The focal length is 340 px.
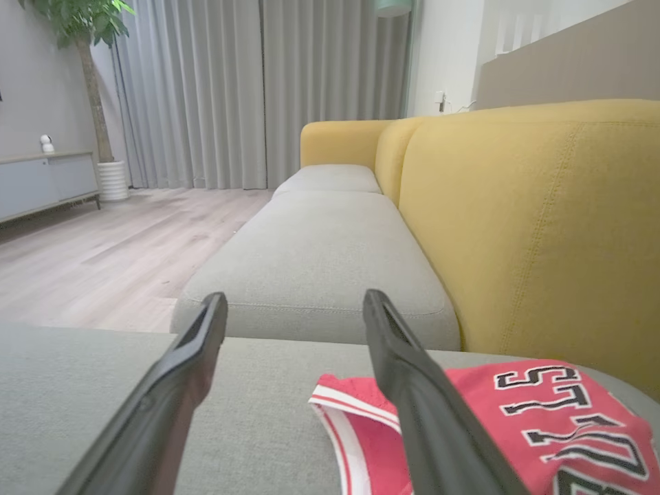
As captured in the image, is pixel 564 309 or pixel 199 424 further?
pixel 564 309

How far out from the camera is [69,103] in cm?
285.0

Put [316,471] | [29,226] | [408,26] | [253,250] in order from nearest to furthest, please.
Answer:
[316,471] < [253,250] < [29,226] < [408,26]

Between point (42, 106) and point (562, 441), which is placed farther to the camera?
point (42, 106)

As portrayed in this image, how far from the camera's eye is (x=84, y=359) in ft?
1.264

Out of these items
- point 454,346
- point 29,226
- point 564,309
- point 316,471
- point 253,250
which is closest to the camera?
point 316,471

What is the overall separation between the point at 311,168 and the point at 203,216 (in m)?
0.950

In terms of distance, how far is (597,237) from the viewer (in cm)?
48.5

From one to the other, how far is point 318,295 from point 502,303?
12.19 inches

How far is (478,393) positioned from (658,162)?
402mm

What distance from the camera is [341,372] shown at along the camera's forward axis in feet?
1.272

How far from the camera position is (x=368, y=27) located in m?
3.413

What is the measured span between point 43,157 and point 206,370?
3074mm

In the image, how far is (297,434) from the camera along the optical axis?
29.5 cm

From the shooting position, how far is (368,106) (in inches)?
143.42

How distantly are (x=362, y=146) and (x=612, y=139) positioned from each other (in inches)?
95.32

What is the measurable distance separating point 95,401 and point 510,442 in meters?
0.372

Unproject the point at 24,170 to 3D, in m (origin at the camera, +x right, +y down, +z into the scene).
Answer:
(-2.094, -0.544, 2.111)

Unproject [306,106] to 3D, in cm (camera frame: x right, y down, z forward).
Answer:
(-25.0, -146.5, 365.7)

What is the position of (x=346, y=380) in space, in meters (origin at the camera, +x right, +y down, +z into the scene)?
(0.015, 0.122, 0.305)

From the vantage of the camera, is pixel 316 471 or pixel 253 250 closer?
pixel 316 471

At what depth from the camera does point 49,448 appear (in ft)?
0.843

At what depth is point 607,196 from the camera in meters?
0.470
